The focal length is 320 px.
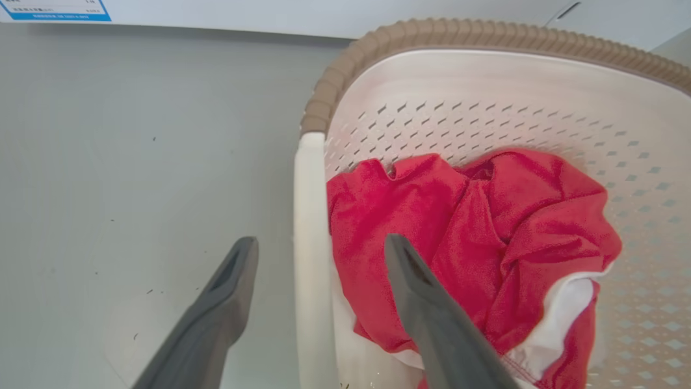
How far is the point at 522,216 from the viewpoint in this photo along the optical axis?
0.750 ft

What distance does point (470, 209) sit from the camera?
239mm

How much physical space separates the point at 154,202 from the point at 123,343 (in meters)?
0.099

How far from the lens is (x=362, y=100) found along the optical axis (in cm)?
16.6

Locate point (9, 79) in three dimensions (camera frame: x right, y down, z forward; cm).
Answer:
(-25.4, -8.8, 21.5)

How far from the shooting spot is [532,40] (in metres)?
0.165

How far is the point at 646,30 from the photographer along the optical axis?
0.295 metres

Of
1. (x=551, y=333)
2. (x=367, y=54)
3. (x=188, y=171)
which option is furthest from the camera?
(x=188, y=171)

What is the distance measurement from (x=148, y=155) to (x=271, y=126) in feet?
0.318

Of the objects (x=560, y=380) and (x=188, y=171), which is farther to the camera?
(x=188, y=171)

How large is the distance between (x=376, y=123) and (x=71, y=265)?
22.9 cm

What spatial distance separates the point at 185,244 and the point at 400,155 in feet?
0.566

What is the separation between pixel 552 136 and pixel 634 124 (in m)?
0.047

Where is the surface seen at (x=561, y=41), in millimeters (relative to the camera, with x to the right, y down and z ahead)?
(111, -79, 168)

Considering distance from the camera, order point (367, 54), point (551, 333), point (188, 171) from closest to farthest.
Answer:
point (367, 54) → point (551, 333) → point (188, 171)

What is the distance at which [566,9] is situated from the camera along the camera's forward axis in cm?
25.8

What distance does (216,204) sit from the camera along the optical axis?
0.239m

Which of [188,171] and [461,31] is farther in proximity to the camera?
[188,171]

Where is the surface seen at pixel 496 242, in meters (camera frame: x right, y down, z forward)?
(0.103, 0.033, 0.224)

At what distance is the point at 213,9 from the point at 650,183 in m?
0.338

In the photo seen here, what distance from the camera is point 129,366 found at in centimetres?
20.2

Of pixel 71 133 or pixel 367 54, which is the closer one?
pixel 367 54

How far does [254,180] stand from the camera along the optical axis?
0.250 m
